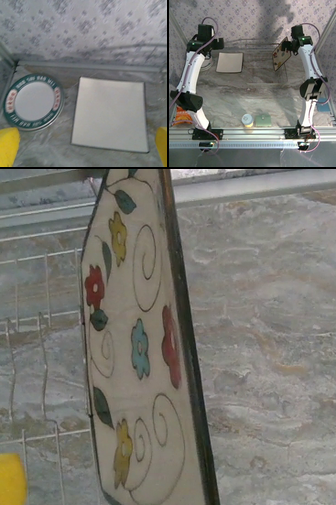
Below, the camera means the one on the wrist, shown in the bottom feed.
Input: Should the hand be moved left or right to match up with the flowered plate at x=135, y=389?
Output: left
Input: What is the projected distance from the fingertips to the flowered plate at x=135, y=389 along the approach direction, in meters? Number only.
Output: 0.114
